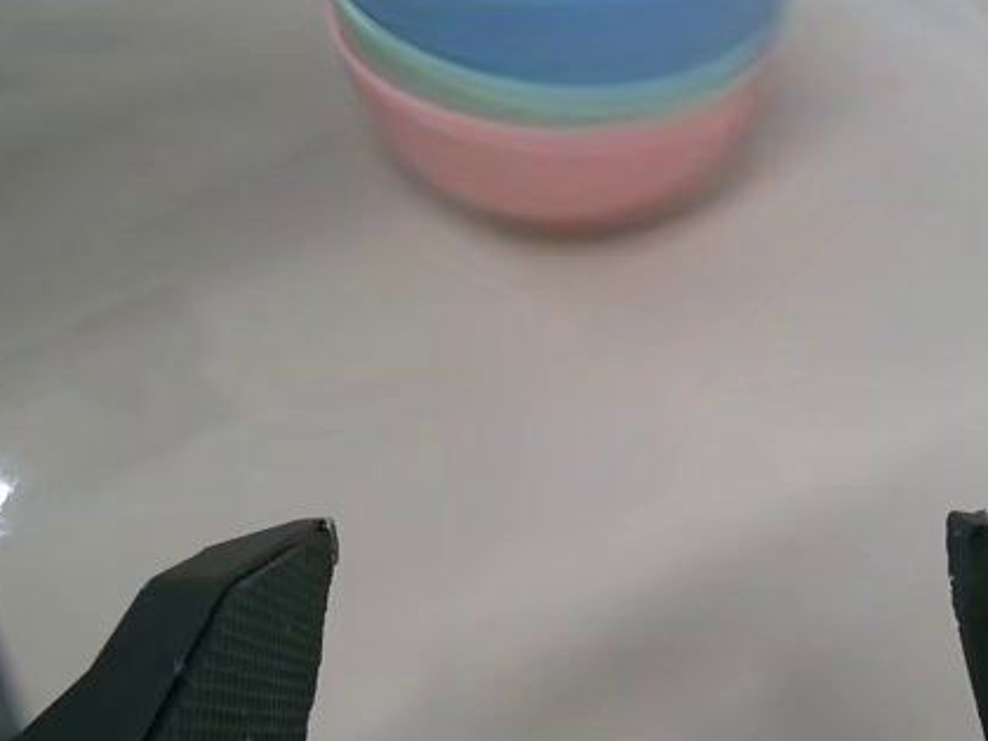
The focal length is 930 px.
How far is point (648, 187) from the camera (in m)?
0.253
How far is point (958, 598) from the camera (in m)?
0.100
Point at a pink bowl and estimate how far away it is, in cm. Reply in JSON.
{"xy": [612, 172], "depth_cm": 24.3}
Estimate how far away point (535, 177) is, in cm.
24.4
